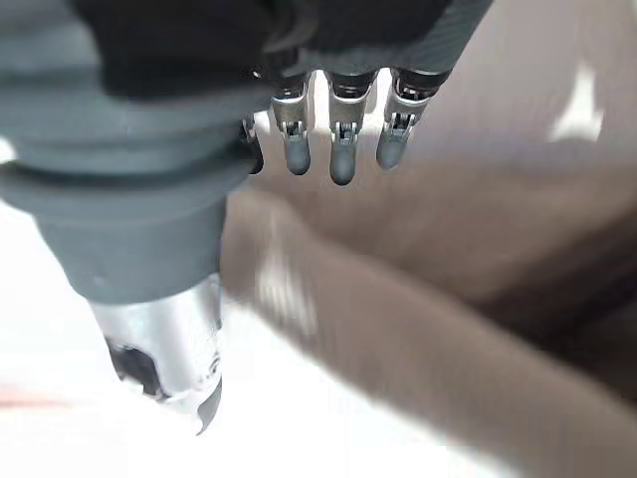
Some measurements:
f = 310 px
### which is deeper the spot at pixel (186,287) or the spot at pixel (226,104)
the spot at pixel (186,287)

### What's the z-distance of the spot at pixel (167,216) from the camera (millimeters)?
72 mm

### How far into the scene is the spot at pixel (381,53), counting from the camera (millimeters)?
80 mm

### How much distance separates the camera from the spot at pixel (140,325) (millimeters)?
89 mm

